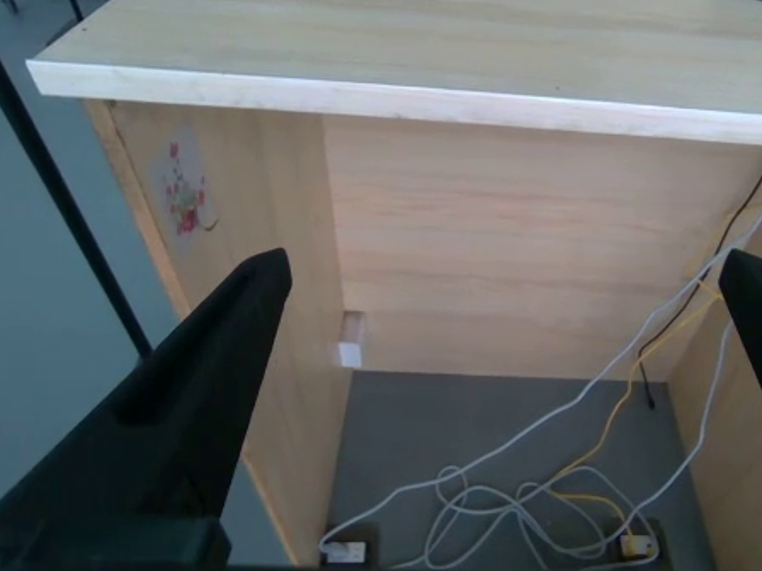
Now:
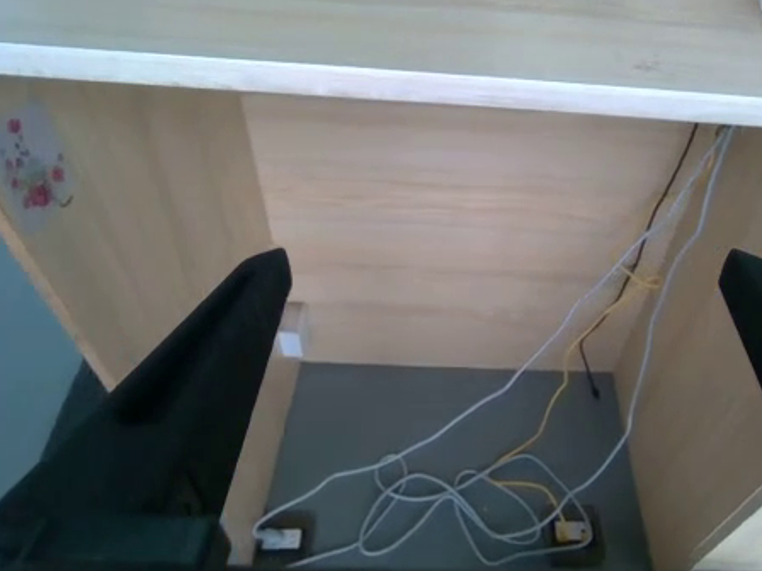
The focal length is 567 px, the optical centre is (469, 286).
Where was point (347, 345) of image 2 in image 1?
[403, 355]
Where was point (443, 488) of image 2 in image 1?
[506, 501]
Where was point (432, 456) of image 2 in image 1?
[495, 469]
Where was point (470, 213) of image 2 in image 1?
[542, 224]
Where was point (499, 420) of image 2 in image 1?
[557, 431]
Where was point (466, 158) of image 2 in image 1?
[545, 170]
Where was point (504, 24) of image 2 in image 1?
[702, 51]
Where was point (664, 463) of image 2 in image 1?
[735, 477]
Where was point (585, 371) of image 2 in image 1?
[643, 381]
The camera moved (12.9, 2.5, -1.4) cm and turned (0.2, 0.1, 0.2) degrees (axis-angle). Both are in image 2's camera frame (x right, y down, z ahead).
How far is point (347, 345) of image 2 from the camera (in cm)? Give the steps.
Same point in image 1: (403, 355)
Lens distortion: small
Without the rotation = (403, 355) rotated by (-0.2, -0.1, -0.2) degrees = (402, 357)
Shift in x = 402 - 347 = 55 px
Pixels from centre = 402 - 469 = -67 px
Depth = (focal length * move right - pixels from centre * move ahead) / shift = (567 * 12.9 - (-67) * (-1.4)) / 55 = (7314.3 - 93.8) / 55 = 7220.5 / 55 = 131.3 cm
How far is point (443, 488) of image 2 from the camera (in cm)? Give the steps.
Same point in image 1: (506, 501)
Lens distortion: small
Without the rotation = (506, 501) rotated by (-0.2, -0.1, -0.2) degrees = (506, 503)
Shift in x = 506 - 443 = 63 px
Pixels from centre = 506 - 469 = 37 px
Depth = (focal length * move right - pixels from centre * move ahead) / shift = (567 * 12.9 - 37 * (-1.4)) / 63 = (7314.3 - (-51.8)) / 63 = 7366.1 / 63 = 116.9 cm
